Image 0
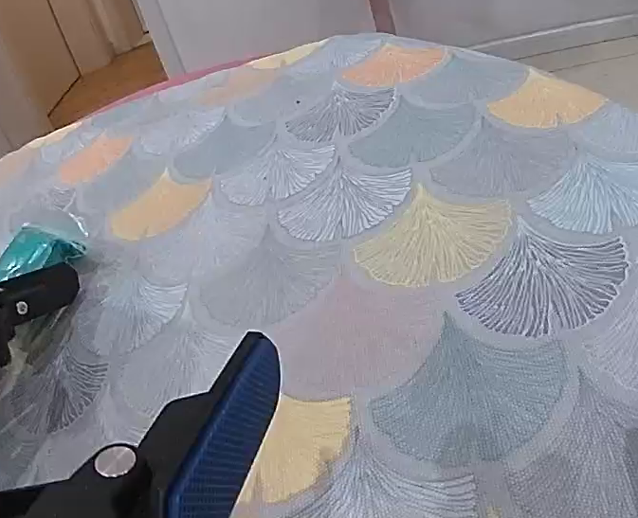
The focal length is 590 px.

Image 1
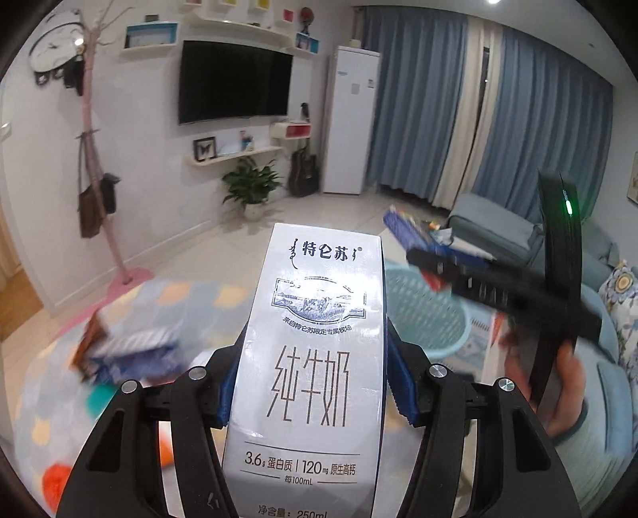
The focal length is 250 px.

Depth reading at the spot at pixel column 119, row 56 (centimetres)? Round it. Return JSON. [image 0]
{"answer_cm": 302}

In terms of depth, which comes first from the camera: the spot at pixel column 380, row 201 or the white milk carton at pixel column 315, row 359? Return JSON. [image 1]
{"answer": "white milk carton at pixel column 315, row 359"}

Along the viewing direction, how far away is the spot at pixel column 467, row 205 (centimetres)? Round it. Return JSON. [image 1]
{"answer_cm": 178}

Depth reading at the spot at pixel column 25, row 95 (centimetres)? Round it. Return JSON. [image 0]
{"answer_cm": 222}

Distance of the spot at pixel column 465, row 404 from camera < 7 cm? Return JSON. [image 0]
{"answer": false}

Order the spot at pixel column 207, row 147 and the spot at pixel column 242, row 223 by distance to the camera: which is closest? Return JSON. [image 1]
{"answer": "spot at pixel column 207, row 147"}

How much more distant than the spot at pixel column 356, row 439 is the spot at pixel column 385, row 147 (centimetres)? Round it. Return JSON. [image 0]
{"answer_cm": 9}

